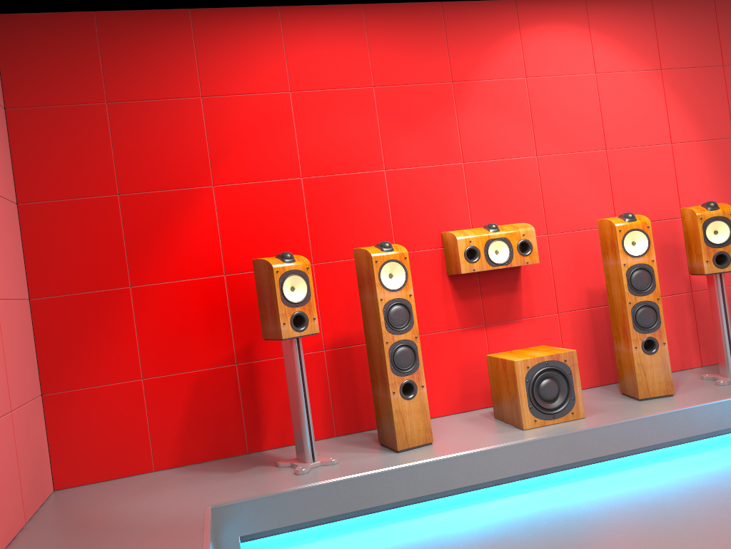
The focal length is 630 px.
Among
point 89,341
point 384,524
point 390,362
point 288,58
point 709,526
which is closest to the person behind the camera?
point 709,526

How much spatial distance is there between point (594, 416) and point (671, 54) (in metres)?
2.55

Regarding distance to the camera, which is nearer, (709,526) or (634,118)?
(709,526)

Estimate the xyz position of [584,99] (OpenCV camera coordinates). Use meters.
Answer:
(1.41, -1.13, 4.09)

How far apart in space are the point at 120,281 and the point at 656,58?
3669 millimetres

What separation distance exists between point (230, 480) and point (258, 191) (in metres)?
1.55

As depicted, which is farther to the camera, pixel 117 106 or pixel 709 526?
pixel 117 106

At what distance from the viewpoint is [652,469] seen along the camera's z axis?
10.3ft

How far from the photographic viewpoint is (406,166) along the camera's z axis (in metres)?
3.79

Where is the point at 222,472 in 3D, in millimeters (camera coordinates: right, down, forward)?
(-724, 1002, 3204)

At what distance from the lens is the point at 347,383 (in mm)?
3656

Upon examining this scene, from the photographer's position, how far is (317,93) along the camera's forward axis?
3682 millimetres

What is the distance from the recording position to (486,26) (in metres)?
3.95

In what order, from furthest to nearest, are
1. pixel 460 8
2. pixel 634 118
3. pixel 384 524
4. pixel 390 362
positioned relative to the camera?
1. pixel 634 118
2. pixel 460 8
3. pixel 390 362
4. pixel 384 524

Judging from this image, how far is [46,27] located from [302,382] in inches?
90.9

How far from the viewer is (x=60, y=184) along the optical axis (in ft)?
11.0

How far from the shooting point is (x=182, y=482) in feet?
10.3

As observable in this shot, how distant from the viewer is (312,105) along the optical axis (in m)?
3.67

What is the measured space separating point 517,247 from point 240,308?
163cm

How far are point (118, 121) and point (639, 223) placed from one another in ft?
9.56

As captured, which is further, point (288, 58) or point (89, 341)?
point (288, 58)

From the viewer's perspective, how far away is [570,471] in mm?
3273

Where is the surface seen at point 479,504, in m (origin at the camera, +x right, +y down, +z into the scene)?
(0.54, 1.08, 2.99)
